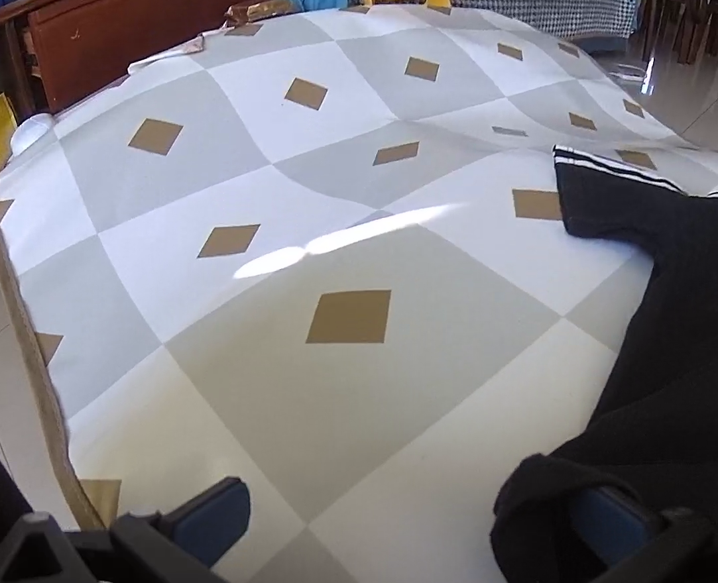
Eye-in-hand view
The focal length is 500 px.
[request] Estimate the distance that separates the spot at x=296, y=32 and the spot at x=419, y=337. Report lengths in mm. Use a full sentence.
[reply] Between the spot at x=296, y=32 and the spot at x=419, y=337, the distance is 537 mm.
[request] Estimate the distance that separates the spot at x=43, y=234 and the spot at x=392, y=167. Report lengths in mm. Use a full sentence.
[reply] Between the spot at x=43, y=234 and the spot at x=392, y=167, the distance is 332 mm.
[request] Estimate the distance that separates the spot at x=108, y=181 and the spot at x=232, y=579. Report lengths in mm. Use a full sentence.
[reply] Between the spot at x=108, y=181 and the spot at x=232, y=579, the distance is 387 mm.
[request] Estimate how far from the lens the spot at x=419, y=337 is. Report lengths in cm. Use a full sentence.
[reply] Along the camera's viewing axis, the spot at x=419, y=337 is 27.4 cm out.
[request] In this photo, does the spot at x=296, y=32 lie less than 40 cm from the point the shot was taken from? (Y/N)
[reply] N
